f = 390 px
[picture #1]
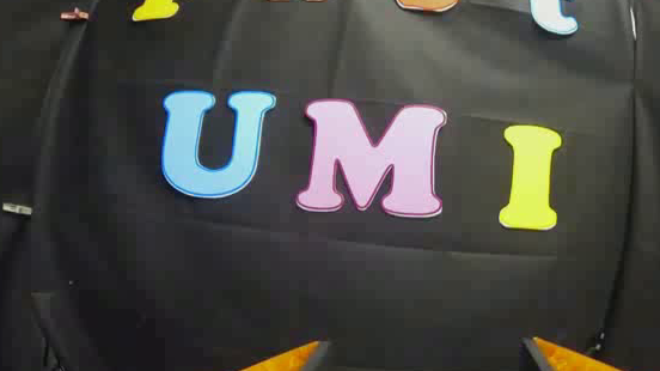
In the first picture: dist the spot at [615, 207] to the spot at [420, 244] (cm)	59
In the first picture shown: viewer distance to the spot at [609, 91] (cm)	92
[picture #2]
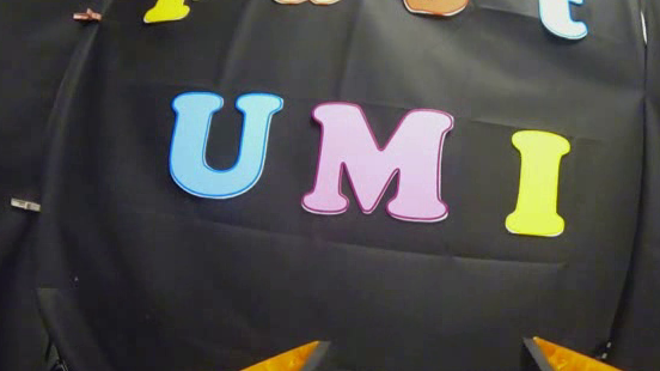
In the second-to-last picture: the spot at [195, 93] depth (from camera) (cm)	100
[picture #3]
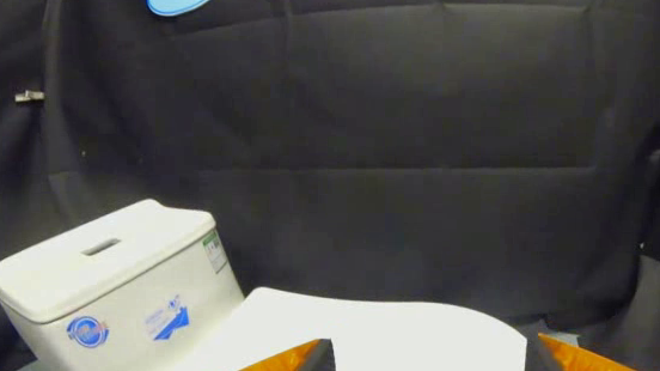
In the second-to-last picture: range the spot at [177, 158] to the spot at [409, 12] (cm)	80
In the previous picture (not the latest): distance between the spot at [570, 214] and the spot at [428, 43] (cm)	67
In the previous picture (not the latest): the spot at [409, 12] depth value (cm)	98
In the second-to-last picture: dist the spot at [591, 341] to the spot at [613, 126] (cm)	75
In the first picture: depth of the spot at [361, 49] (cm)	97
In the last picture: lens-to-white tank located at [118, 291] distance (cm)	45
